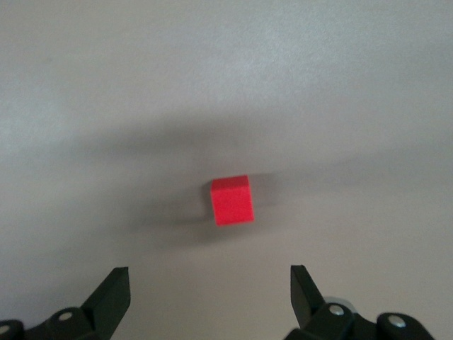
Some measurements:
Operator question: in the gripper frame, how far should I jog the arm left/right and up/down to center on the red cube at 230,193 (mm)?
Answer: right 14 mm, up 31 mm
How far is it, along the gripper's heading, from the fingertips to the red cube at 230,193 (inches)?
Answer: roughly 3.4 in
